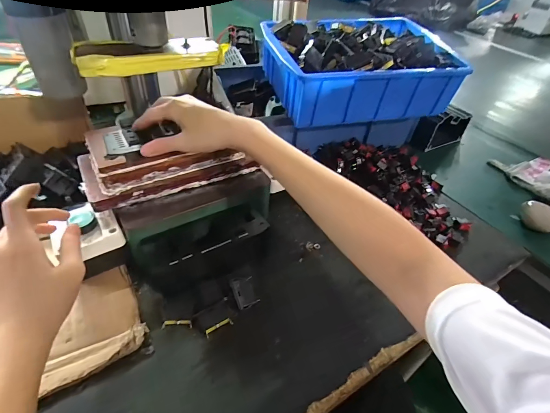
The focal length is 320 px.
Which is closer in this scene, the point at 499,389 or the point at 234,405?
the point at 499,389

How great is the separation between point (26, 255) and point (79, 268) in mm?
42

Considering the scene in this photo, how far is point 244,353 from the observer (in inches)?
12.85

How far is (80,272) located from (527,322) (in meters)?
0.353

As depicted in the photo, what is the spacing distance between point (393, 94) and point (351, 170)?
134 mm

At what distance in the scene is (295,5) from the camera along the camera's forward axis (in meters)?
0.655

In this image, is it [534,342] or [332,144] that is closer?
[534,342]

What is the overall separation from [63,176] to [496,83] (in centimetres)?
136.3

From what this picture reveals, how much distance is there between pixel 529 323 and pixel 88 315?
1.291 feet

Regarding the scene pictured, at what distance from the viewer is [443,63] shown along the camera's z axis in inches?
18.32

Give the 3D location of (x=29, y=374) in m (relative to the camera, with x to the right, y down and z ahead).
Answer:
(-0.179, 0.122, 0.233)

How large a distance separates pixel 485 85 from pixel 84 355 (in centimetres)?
144.0

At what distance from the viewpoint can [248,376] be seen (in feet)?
1.028

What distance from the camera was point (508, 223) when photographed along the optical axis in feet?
1.626

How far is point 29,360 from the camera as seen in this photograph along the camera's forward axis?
0.236 meters

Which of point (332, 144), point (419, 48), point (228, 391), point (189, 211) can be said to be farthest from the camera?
point (332, 144)

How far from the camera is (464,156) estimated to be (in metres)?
0.623

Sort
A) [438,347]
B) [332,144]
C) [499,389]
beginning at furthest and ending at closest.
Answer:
[332,144], [438,347], [499,389]

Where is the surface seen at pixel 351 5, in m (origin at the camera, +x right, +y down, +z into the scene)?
(0.388, -1.013, 1.611)

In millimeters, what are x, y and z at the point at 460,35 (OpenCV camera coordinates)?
(741, -681, 1278)

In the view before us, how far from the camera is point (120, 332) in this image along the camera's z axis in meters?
0.331

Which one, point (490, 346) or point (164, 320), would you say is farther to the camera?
point (164, 320)

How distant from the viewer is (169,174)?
15.44 inches
